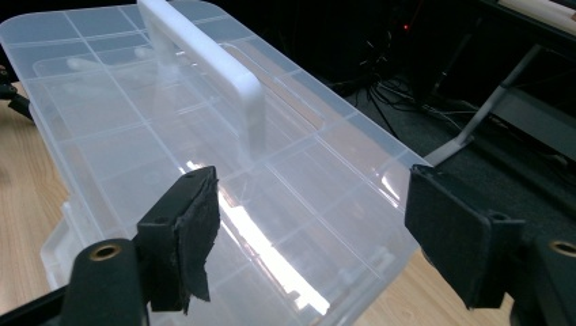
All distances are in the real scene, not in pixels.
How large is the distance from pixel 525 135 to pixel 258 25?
5.307ft

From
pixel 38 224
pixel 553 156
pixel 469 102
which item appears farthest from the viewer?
pixel 469 102

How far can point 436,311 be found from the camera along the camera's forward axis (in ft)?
1.02

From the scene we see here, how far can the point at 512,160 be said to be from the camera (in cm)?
158.9

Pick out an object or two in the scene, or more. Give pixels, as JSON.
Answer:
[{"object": "lid", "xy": [203, 156]}]

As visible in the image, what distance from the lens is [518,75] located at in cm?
126.9

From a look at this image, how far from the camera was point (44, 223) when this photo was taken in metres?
0.30

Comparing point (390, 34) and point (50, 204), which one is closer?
point (50, 204)

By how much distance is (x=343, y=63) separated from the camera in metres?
1.66

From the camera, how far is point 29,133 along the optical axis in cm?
38.0

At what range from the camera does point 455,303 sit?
1.051ft

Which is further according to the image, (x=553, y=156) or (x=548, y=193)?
(x=553, y=156)

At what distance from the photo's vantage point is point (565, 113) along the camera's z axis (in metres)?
1.27

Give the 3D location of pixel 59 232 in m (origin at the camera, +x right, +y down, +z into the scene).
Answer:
(-0.182, 0.056, 0.233)

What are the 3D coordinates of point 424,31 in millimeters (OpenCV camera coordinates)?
(807, -772, 1729)

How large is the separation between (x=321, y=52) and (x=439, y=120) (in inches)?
31.89

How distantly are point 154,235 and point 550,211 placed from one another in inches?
72.21

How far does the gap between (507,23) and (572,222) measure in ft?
3.62
